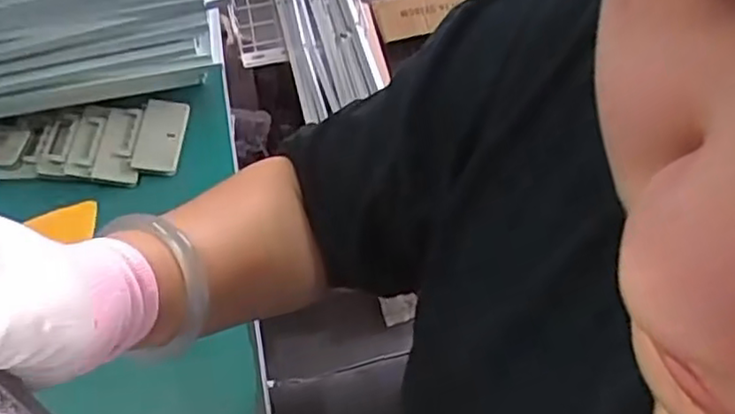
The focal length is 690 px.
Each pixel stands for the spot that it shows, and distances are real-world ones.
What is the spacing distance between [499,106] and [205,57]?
41.2 centimetres

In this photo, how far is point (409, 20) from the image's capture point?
1279mm

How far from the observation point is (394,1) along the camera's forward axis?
4.210 feet

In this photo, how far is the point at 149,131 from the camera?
67.2 centimetres

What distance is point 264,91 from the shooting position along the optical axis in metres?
1.39

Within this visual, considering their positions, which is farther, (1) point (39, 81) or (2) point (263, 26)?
(2) point (263, 26)

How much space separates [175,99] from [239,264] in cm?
34.7

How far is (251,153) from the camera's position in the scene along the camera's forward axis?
1.24 meters

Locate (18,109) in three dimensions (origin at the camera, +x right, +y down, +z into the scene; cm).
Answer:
(-32.7, -9.1, 64.3)

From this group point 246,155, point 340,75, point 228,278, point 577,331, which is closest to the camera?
point 577,331

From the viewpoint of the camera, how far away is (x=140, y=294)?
311mm

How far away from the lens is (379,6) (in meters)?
1.28

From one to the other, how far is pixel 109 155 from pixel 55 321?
0.44 m

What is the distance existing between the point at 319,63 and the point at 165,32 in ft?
1.31

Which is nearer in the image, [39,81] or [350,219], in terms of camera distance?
[350,219]

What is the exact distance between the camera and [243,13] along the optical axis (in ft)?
3.46

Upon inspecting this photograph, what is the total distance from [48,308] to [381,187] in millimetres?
183

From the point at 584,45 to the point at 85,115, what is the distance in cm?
54.7

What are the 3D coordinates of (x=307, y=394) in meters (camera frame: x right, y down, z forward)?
(-0.062, 0.194, 0.711)

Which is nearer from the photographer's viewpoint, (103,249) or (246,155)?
(103,249)

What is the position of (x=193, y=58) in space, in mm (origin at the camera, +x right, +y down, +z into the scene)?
(-163, -139, 643)

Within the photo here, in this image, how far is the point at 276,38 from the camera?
1027 millimetres

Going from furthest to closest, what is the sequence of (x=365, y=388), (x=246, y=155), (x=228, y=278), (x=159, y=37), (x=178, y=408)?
(x=246, y=155), (x=365, y=388), (x=159, y=37), (x=178, y=408), (x=228, y=278)
